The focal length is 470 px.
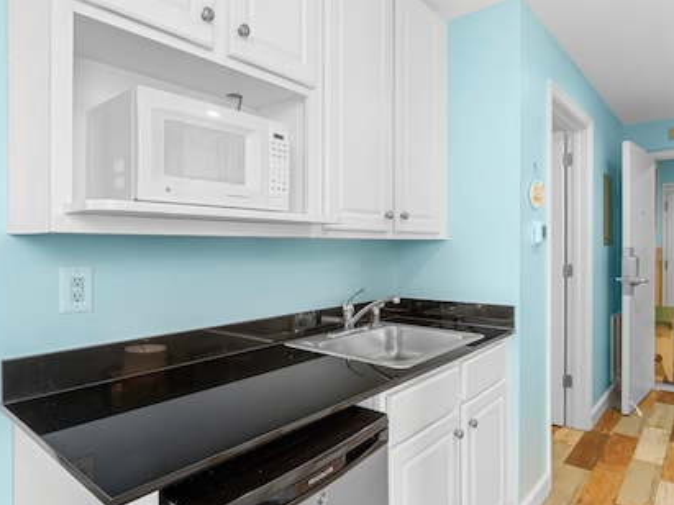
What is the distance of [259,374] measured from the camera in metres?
1.49

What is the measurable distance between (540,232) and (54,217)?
81.8 inches

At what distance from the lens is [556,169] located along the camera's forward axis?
3.26 meters

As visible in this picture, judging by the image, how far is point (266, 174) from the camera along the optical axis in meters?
1.42

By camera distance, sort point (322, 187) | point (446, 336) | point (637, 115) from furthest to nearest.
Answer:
point (637, 115)
point (446, 336)
point (322, 187)

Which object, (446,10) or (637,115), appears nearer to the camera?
(446,10)

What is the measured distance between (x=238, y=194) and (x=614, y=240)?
12.2 feet

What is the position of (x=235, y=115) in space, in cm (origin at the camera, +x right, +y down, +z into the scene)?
(-28, -39, 135)

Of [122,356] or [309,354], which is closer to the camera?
[122,356]

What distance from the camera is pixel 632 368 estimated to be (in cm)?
345

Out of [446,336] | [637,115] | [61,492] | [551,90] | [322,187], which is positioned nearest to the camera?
[61,492]

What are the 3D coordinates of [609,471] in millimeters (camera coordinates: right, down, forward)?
(1540, 1237, 2633)

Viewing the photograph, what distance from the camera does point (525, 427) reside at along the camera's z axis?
2232 mm

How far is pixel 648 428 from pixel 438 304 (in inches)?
80.8

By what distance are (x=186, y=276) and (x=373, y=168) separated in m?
0.83

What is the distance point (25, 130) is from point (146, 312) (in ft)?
2.05

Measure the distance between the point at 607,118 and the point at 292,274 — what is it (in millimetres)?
3146

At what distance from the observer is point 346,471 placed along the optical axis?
3.73ft

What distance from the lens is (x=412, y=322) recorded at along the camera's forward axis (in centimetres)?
236

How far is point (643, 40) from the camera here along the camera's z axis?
2.63m

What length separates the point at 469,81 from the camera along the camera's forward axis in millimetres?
2298

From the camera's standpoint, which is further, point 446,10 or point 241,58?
point 446,10

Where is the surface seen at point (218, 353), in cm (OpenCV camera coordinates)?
(-43, 37, 173)
